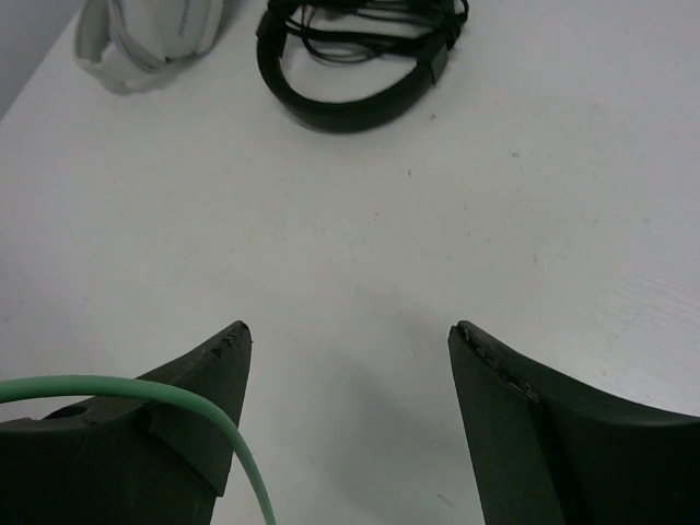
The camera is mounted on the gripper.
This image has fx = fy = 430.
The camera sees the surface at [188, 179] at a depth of 39 centimetres.
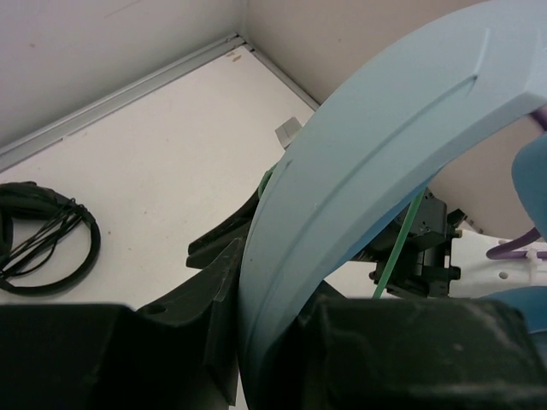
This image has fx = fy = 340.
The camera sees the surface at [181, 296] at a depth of 8 centimetres.
